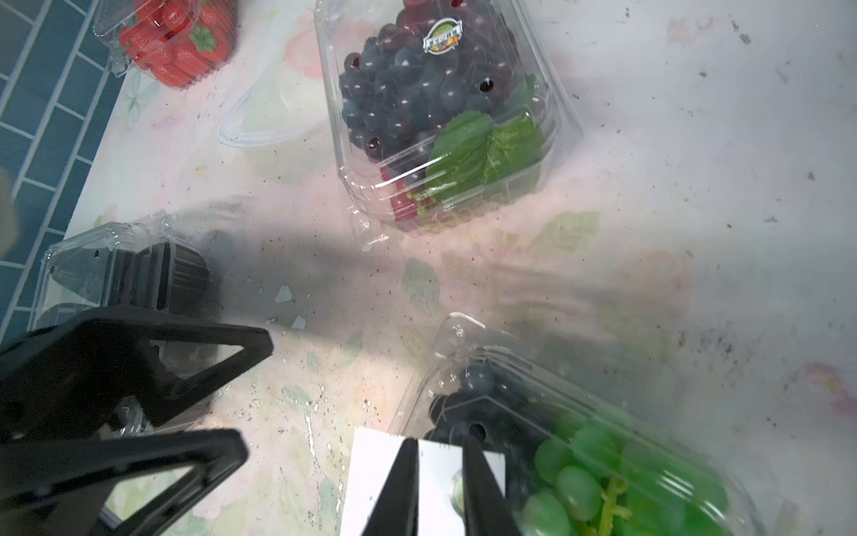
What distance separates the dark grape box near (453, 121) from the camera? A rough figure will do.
174 mm.
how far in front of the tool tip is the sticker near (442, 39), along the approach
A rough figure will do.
168 mm.
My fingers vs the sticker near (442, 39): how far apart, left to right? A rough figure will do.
4 mm to the right.
